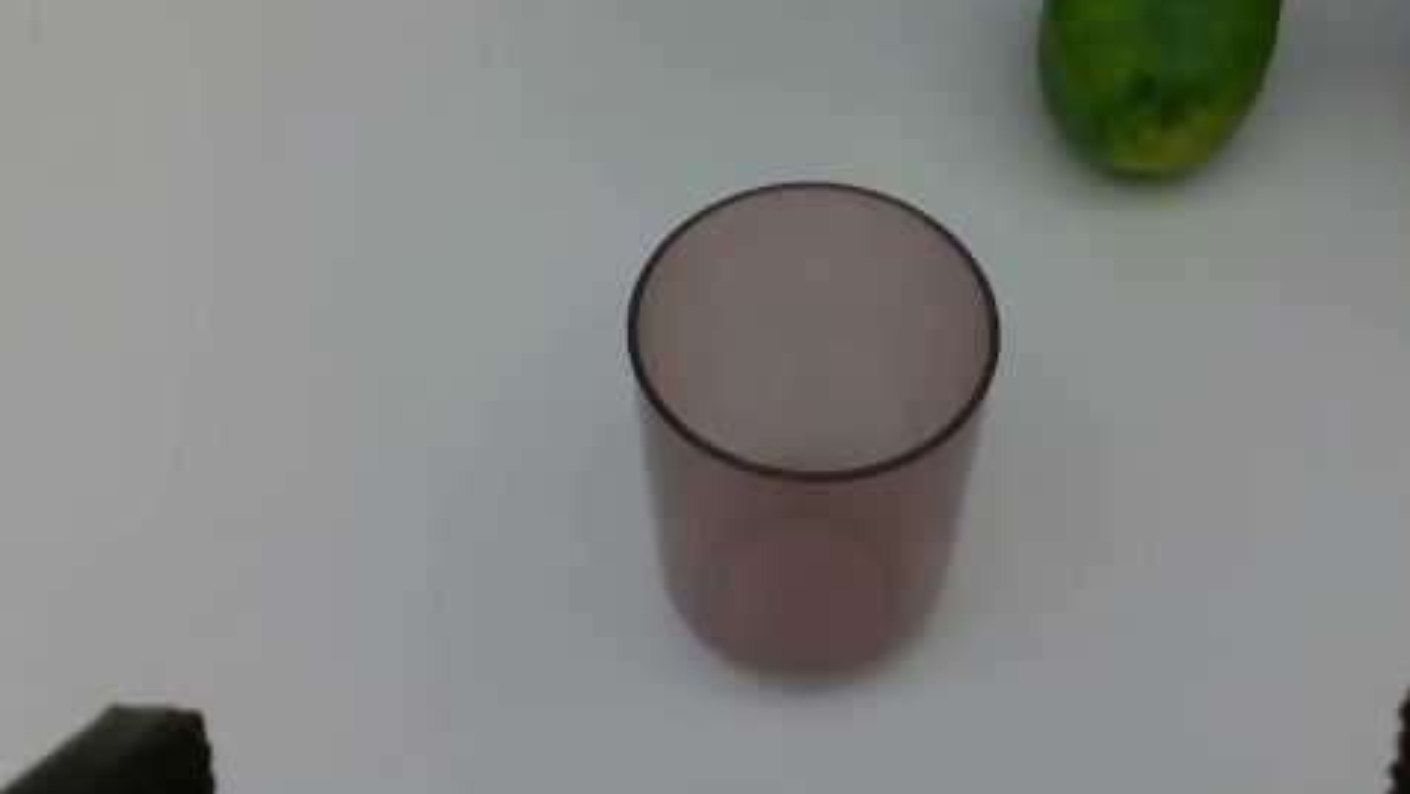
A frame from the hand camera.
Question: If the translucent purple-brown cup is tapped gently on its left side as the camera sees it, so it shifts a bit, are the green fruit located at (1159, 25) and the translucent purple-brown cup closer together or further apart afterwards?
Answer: Closer together.

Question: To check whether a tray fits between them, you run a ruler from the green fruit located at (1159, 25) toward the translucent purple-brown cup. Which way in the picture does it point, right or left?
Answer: Left.

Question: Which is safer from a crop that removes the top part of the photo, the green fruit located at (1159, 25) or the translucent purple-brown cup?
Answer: The translucent purple-brown cup.

